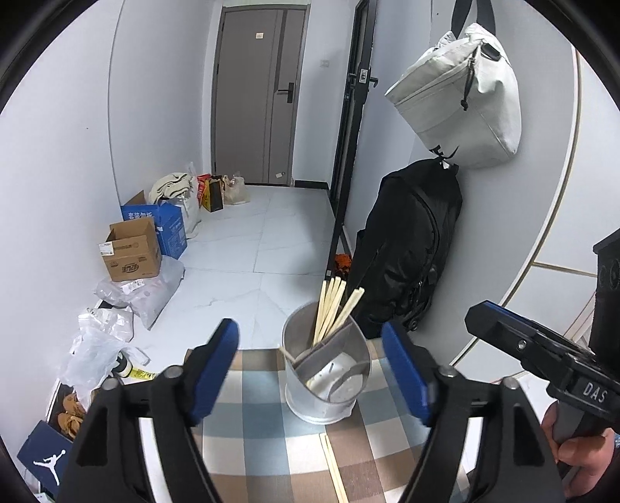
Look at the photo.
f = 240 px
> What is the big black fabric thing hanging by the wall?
A black backpack
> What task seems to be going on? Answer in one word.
Tidying
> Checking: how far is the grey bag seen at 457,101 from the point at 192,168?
212.5 centimeters
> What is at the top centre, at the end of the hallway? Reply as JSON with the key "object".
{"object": "door"}
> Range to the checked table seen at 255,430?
29.2 centimeters
